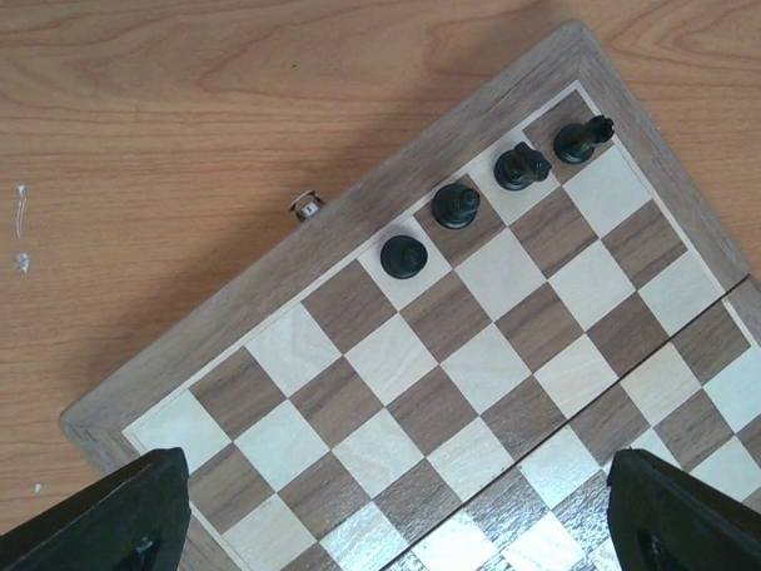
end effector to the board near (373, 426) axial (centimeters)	10.2
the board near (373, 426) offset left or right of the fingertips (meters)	0.011 to the left
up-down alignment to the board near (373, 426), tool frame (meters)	0.069 down
